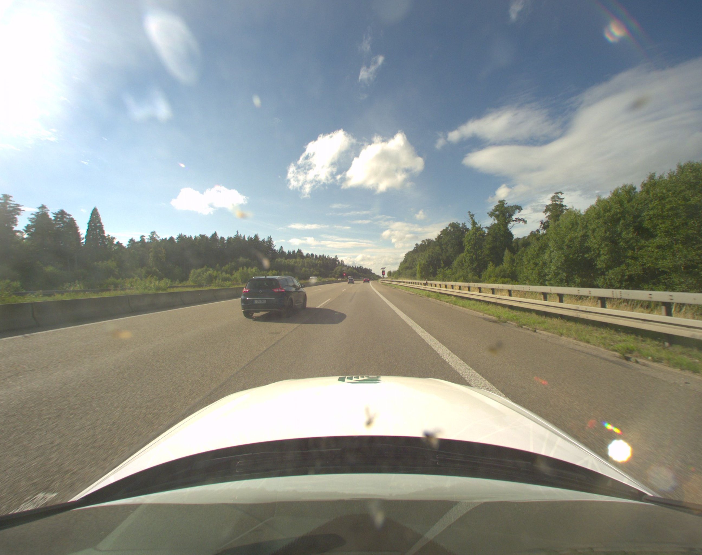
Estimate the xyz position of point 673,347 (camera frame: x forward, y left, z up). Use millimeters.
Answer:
(4762, -5758, -1287)

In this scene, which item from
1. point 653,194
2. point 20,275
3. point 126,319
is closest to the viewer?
point 126,319

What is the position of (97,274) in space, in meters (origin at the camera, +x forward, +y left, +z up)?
(68.66, 67.44, 0.29)

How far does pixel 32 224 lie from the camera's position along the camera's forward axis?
62822 millimetres

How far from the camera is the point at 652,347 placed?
16.2 ft

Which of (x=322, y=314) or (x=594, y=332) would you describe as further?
(x=322, y=314)

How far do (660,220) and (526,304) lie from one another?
19533mm

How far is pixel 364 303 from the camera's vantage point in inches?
616

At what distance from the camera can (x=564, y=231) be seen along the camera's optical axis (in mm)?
24462

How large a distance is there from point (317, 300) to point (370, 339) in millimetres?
12283

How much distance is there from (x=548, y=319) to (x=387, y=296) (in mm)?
13391

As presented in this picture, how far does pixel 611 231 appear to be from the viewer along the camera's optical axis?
22179 millimetres

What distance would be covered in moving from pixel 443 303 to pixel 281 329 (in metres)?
10.5

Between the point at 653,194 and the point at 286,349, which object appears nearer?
the point at 286,349

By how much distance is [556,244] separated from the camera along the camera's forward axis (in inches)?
972

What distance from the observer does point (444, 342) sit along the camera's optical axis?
613cm

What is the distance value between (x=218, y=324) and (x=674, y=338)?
11.5 metres

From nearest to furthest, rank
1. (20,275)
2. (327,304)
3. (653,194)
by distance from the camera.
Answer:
1. (327,304)
2. (653,194)
3. (20,275)

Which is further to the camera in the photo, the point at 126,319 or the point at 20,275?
the point at 20,275

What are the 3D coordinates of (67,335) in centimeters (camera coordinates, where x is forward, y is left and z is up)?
(729, 802, -164)

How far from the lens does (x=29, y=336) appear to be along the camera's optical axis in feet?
23.9

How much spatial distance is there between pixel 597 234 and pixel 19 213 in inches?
3911

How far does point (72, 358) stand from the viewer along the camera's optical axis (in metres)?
5.16
